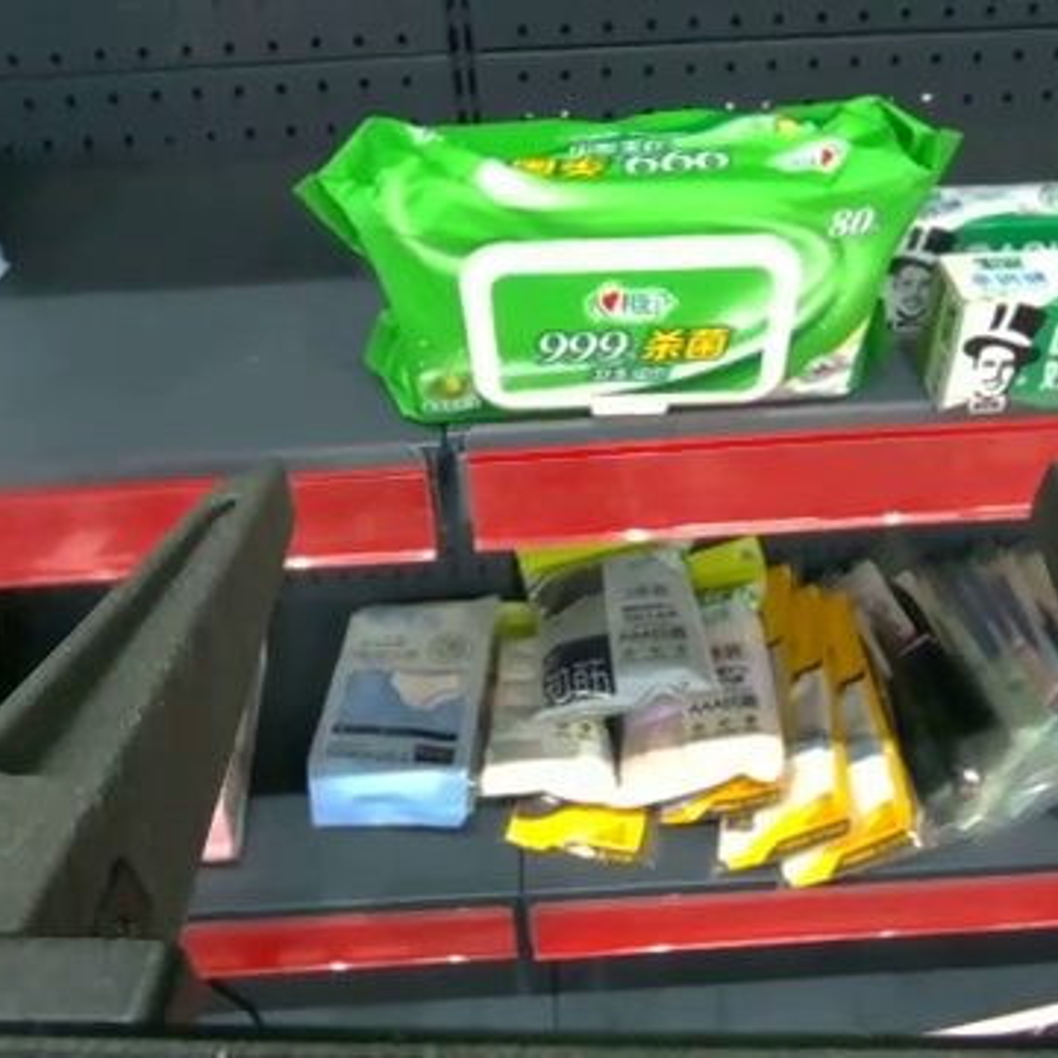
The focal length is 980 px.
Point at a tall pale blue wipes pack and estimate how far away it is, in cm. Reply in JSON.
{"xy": [395, 739], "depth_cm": 72.5}
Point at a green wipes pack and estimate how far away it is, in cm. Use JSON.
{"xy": [630, 265], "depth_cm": 32.7}
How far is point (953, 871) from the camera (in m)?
0.65
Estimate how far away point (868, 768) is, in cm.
67.0
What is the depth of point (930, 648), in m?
0.74
